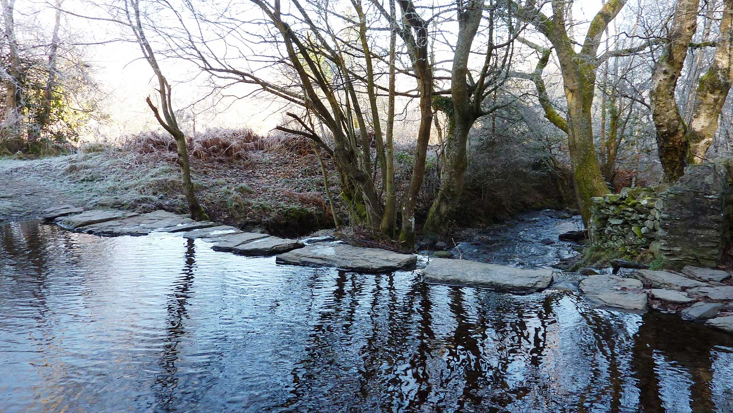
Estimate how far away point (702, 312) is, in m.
3.648
